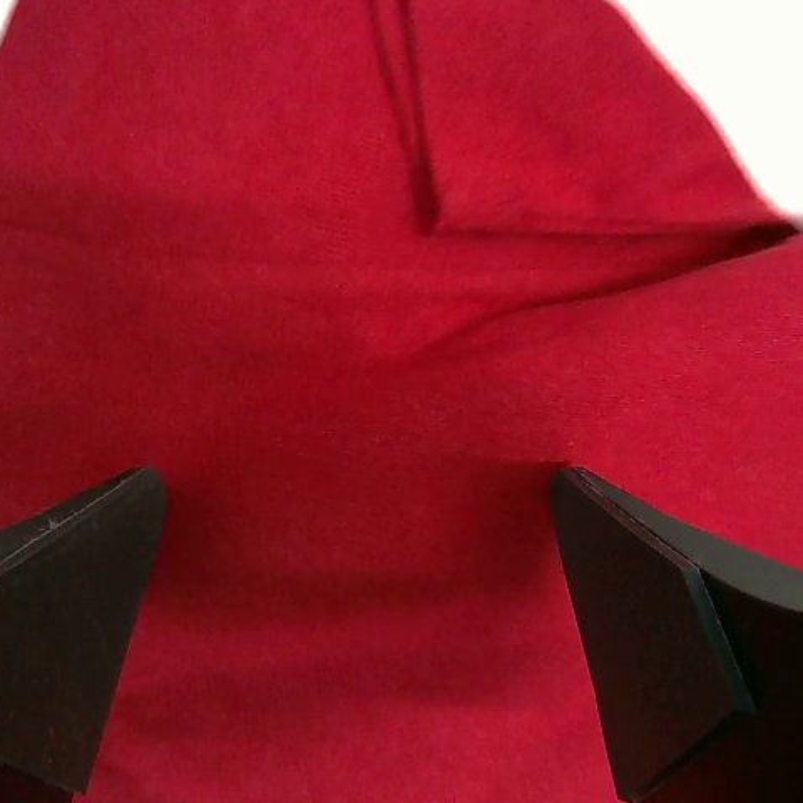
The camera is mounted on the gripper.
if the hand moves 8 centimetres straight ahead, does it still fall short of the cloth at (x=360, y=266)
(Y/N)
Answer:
N.
